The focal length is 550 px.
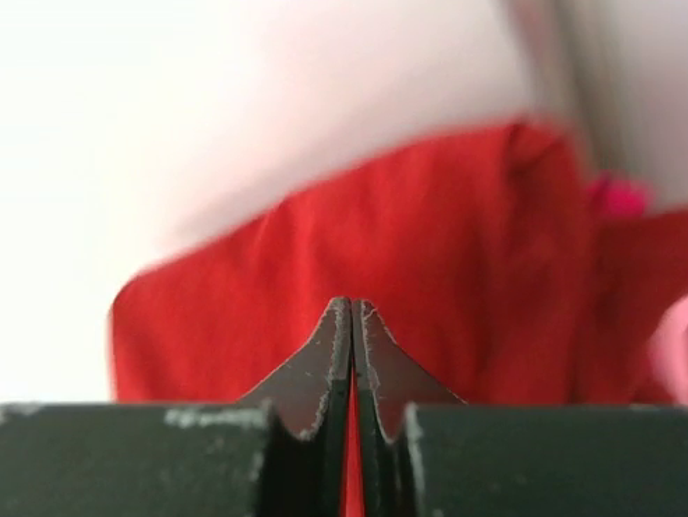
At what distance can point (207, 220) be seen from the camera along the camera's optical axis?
0.276 meters

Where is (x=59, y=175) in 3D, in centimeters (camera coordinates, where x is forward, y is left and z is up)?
(22.2, 11.5, 3.4)

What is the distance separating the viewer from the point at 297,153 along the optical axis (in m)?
0.251

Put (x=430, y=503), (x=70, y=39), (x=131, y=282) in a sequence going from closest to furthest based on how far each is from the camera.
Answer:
(x=430, y=503) < (x=70, y=39) < (x=131, y=282)

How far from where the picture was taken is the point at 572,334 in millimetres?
176

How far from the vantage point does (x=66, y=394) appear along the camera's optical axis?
41.2 cm

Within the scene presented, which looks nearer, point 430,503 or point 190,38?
point 430,503

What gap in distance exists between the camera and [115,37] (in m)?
0.177

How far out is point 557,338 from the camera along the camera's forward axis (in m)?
0.175

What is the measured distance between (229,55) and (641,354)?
17.4 centimetres

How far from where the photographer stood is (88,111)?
200 millimetres

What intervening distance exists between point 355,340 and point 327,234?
0.095 metres

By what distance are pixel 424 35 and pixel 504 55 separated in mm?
43

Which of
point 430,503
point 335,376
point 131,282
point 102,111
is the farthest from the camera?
point 131,282

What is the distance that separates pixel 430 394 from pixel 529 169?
130 millimetres

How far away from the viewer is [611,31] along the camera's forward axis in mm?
202

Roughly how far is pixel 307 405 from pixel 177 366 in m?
0.157

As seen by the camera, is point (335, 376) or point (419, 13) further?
point (419, 13)

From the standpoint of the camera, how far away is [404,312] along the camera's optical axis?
189mm

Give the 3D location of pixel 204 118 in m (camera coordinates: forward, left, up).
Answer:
(0.217, 0.056, 0.056)

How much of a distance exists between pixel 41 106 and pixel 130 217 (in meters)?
0.074

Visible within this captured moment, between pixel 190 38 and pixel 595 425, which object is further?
pixel 190 38

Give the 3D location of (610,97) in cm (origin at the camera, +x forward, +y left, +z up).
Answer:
(23.7, -11.9, 7.2)
